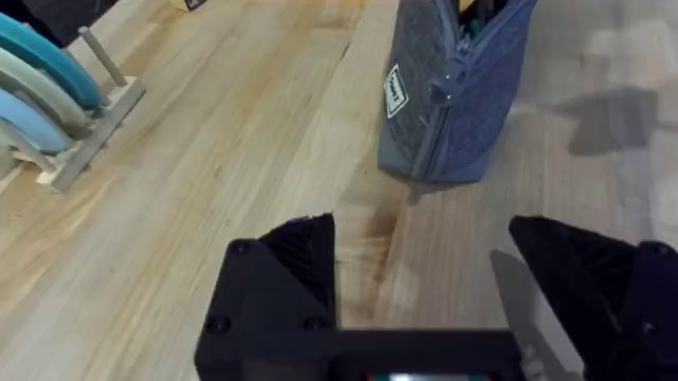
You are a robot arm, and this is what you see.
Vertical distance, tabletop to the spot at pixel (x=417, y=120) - 5.1 cm
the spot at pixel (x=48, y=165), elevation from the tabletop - 2.1 cm
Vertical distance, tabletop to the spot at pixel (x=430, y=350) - 14.4 cm
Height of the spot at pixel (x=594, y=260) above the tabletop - 10.2 cm
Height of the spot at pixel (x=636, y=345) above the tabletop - 11.9 cm
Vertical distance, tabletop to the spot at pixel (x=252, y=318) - 13.3 cm
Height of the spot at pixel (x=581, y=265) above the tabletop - 10.3 cm
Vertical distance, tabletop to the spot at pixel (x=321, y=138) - 0.0 cm
